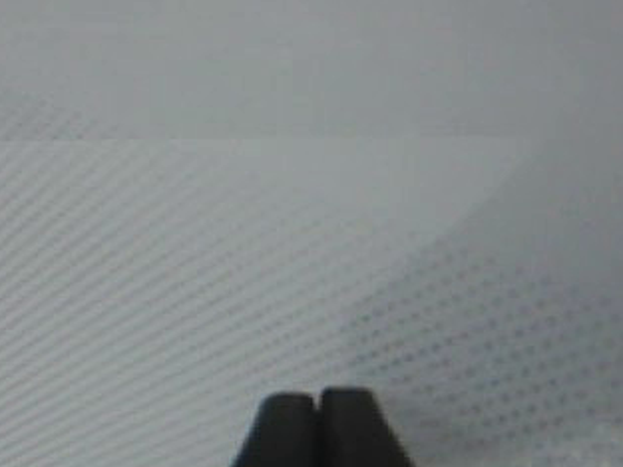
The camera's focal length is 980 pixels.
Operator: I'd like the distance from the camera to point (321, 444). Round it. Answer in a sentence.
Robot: Relative to the camera, point (321, 444) sits at a depth of 10 cm.
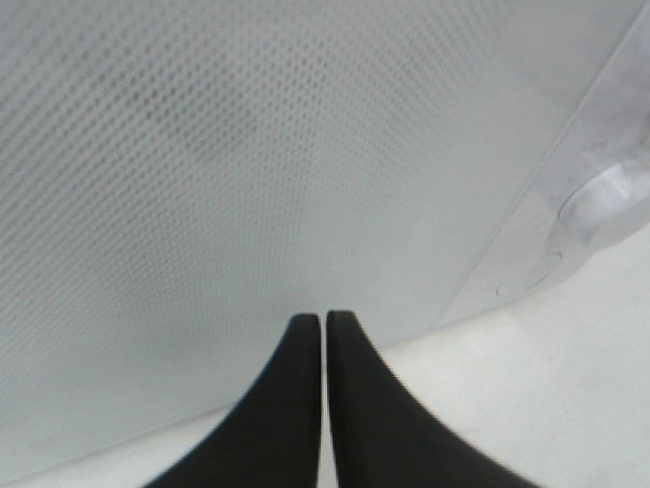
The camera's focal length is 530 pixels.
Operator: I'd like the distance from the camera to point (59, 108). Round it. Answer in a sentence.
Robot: Relative to the camera, point (59, 108) sits at a depth of 10 cm.
